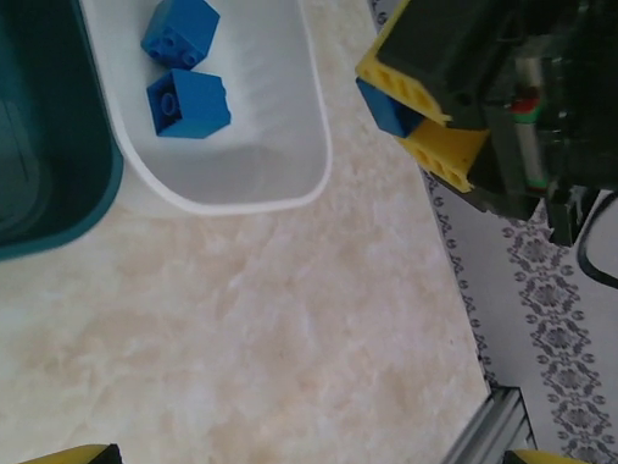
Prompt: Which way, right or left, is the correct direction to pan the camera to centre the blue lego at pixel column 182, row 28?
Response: left

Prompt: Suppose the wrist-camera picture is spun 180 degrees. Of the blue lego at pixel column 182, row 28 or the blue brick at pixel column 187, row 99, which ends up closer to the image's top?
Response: the blue brick

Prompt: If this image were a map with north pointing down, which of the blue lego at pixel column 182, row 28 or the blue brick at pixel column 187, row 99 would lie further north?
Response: the blue brick

